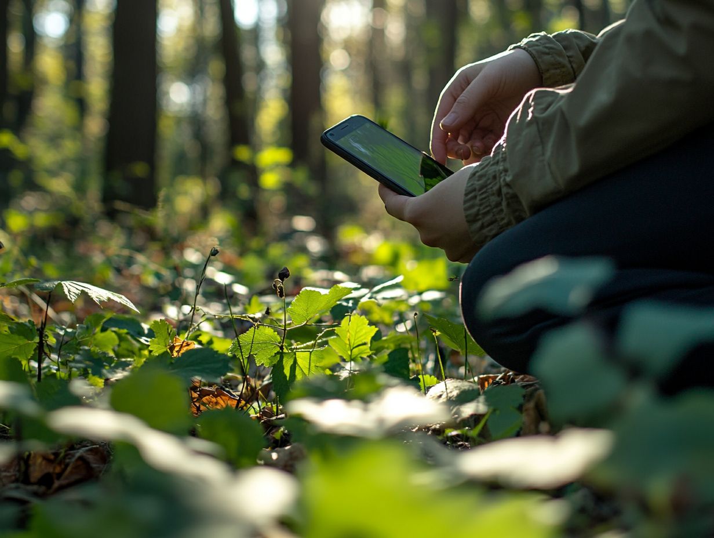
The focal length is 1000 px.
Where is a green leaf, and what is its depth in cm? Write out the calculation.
Pixel: (545, 287)
Endpoints: (479, 303), (613, 270)
Size in pixels = sqrt((613 - 479)^2 + (303 - 270)^2) = 138 px
Physical size ≈ 8.5 cm
Depth = focal length * physical size / size in pixels = 1000 * 8.5 / 138 = 61.6 cm
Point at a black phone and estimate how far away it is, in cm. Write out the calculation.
Pixel: (384, 156)
Endpoints: (328, 128), (437, 183)
Size in pixels = sqrt((437 - 328)^2 + (183 - 128)^2) = 122 px
Physical size ≈ 13.9 cm
Depth = focal length * physical size / size in pixels = 1000 * 13.9 / 122 = 113.9 cm
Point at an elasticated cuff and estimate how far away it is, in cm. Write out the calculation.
Pixel: (490, 199)
Endpoints: (487, 242), (497, 144)
Size in pixels = sqrt((497 - 487)^2 + (242 - 144)^2) = 99 px
Physical size ≈ 9.5 cm
Depth = focal length * physical size / size in pixels = 1000 * 9.5 / 99 = 96.0 cm
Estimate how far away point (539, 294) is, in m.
0.611
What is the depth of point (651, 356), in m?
0.575
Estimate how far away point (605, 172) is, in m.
0.911
